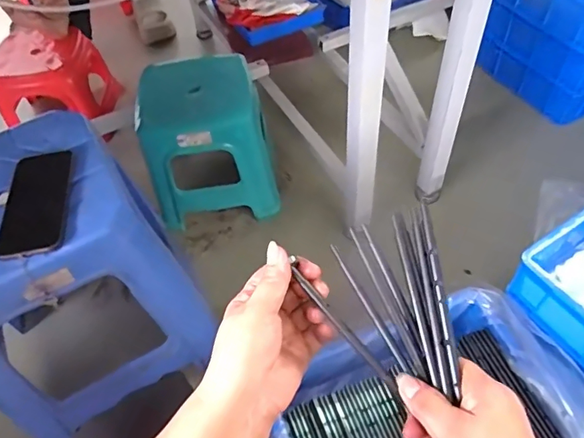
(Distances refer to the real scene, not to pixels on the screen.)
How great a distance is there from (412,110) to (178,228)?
0.58 metres

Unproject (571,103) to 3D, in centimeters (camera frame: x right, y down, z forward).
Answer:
(72.4, -30.0, 124.2)

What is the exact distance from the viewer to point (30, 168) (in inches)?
24.80

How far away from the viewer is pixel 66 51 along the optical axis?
1.20m

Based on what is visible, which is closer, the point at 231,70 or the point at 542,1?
the point at 231,70

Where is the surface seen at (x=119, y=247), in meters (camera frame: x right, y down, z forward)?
(-0.216, 0.035, 0.599)

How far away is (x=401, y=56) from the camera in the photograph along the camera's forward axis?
1.55 metres

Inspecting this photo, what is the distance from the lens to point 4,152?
26.80 inches

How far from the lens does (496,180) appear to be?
1.16 meters

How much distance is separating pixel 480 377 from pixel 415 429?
0.212 feet

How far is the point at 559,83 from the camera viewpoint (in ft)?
4.17

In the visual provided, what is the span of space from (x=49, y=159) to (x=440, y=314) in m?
0.54

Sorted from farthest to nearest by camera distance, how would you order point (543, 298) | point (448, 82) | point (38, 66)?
point (38, 66), point (448, 82), point (543, 298)

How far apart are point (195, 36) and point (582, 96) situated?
1186 mm

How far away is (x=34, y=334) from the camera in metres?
1.00

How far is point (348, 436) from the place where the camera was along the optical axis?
0.74 meters

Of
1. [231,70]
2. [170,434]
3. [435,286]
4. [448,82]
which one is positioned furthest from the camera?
[231,70]

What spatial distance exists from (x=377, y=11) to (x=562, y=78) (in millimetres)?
853

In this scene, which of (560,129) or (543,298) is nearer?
(543,298)

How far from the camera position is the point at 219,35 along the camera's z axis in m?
1.57

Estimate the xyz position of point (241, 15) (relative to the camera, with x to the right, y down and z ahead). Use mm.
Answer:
(-134, -543, 1277)

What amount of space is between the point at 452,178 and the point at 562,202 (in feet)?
0.97
